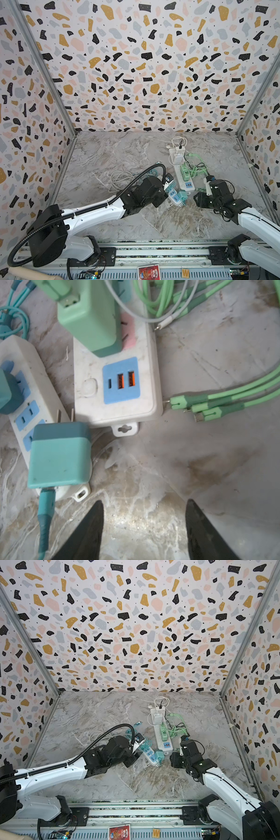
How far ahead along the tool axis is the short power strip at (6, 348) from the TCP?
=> 14.2cm
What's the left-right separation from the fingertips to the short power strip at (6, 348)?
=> left 16.9cm
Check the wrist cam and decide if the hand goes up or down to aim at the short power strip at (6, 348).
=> up
